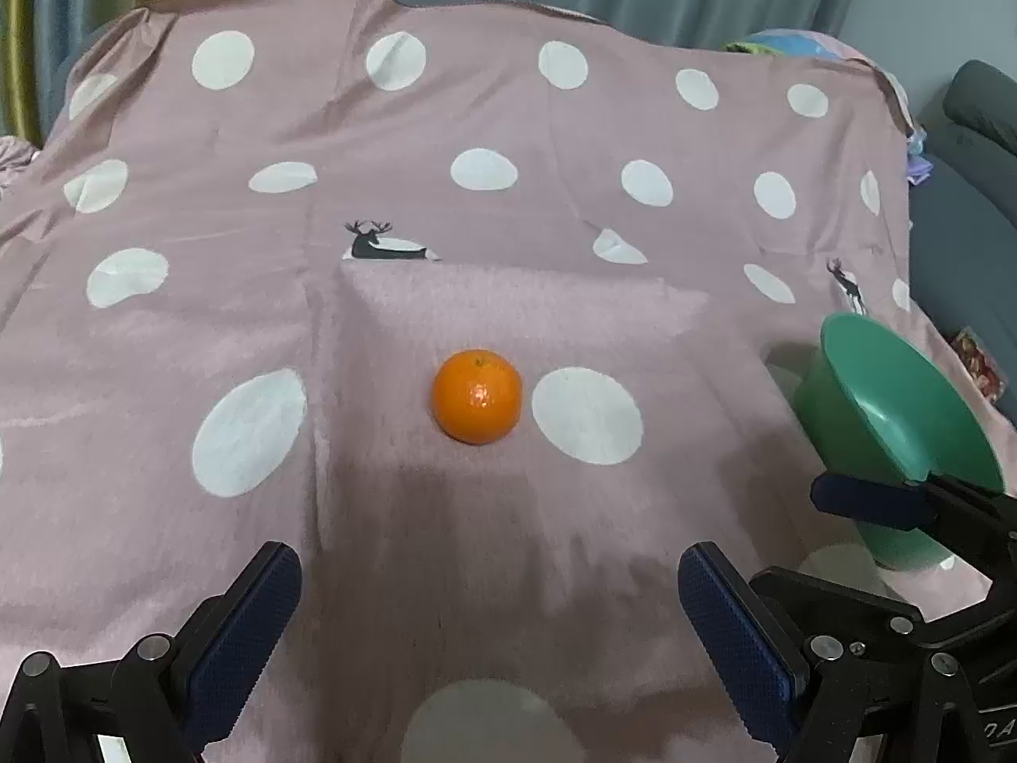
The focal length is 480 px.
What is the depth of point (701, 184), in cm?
52.1
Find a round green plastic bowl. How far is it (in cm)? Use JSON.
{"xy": [875, 406], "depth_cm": 32.5}
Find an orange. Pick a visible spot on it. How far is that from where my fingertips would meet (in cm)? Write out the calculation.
Where the fingertips would meet: at (490, 534), depth ≈ 13.1 cm
Orange: at (476, 395), depth ≈ 22.2 cm
Ahead = object depth − fingertip depth = 22.2 − 13.1 = 9.1 cm
Right of the fingertips ≈ -0.7 cm
Down from the fingertips ≈ -4.1 cm
Total distance = √(ahead² + right² + down²) = √(9.1² + (-0.7)² + (-4.1)²) = 10.0 cm
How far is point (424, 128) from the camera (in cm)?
45.3
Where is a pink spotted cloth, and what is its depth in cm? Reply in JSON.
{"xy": [276, 205], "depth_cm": 36.2}
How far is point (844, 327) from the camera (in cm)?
29.5
